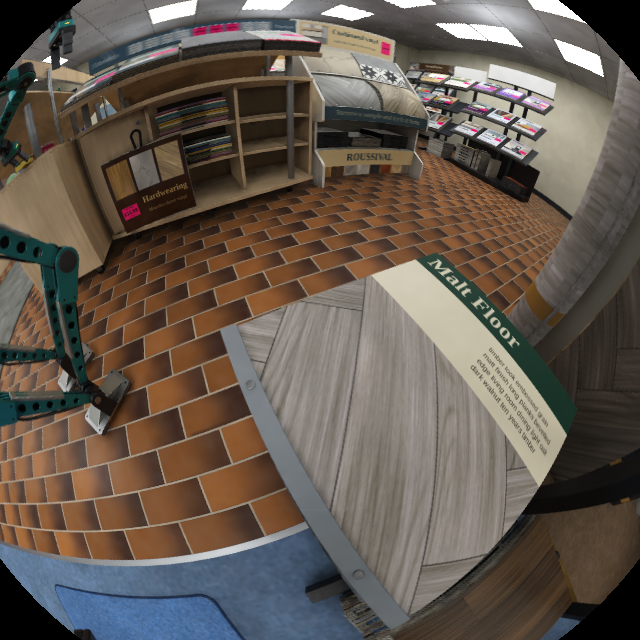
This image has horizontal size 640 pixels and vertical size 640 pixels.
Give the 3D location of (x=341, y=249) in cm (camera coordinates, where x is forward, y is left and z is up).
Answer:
(100.3, -9.3, 30.4)

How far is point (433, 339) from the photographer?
254mm

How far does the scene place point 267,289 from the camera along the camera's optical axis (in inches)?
33.09

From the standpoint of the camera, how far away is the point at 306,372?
227 mm

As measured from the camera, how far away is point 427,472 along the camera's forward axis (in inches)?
6.54

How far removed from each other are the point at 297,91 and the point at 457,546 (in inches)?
72.88

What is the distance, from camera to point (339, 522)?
0.467ft

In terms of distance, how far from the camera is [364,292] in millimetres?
296

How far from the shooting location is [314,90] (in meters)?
1.002

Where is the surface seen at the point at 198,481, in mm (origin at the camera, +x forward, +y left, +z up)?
(443, 297, -395)

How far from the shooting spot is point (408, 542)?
0.127 meters

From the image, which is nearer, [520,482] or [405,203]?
[520,482]

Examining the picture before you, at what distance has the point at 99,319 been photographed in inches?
28.71

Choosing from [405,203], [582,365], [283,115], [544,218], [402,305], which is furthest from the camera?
[544,218]

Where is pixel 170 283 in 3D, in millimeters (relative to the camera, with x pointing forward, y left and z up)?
(858, 620, 151)

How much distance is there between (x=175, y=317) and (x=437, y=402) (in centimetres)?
83.6

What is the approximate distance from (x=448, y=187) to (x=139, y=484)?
270.5 centimetres

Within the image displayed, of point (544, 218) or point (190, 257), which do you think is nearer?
point (190, 257)

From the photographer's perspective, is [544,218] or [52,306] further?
[544,218]

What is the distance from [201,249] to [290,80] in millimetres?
1019

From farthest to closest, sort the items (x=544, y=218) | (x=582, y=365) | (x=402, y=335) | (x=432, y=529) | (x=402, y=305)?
(x=544, y=218) > (x=582, y=365) > (x=402, y=305) > (x=402, y=335) > (x=432, y=529)

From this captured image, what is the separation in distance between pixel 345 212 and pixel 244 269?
672 mm

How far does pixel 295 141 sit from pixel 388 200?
27.89 inches
